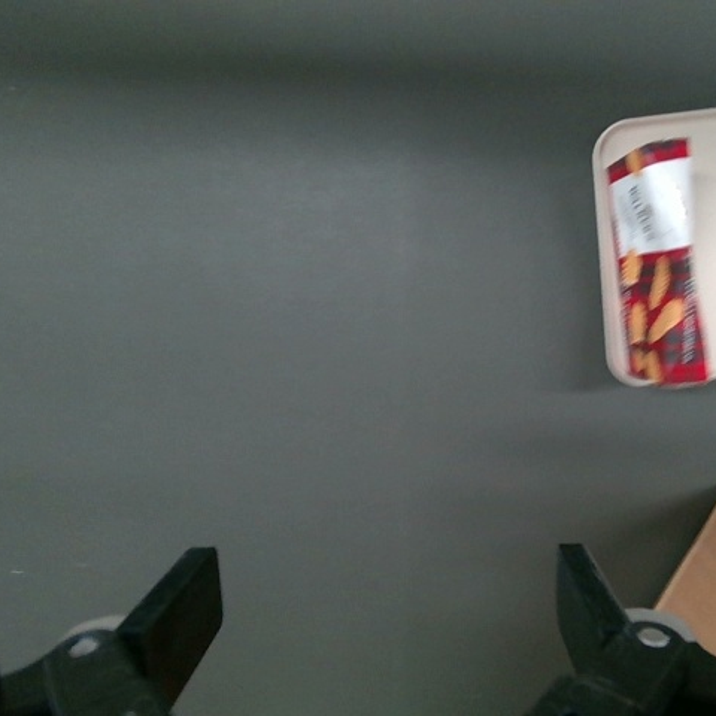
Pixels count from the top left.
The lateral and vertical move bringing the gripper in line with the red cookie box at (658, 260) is 0.223 m right and 0.086 m up.
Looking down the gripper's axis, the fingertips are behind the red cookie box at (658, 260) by 0.375 m.
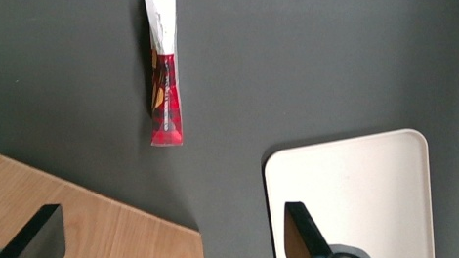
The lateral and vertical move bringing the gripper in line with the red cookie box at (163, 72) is 0.031 m left and 0.016 m up.
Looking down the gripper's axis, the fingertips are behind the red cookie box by 0.316 m.
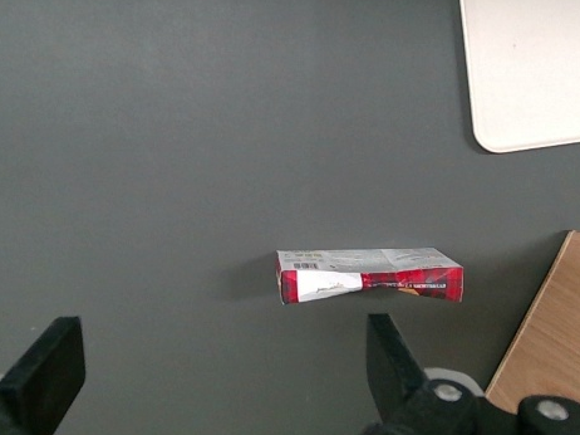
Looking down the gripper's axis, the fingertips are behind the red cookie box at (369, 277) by 0.371 m.
